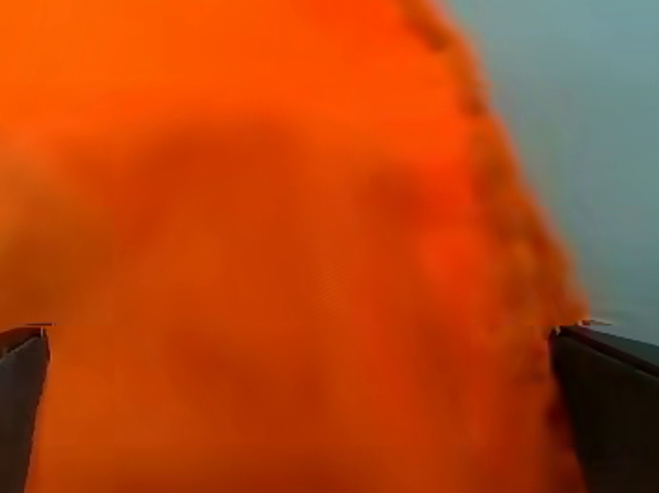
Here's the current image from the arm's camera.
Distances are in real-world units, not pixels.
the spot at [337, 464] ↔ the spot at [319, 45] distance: 0.06 meters
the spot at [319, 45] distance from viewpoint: 0.12 meters
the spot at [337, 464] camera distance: 0.09 meters
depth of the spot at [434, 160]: 0.11 meters
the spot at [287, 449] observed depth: 0.09 meters
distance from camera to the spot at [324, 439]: 0.09 meters
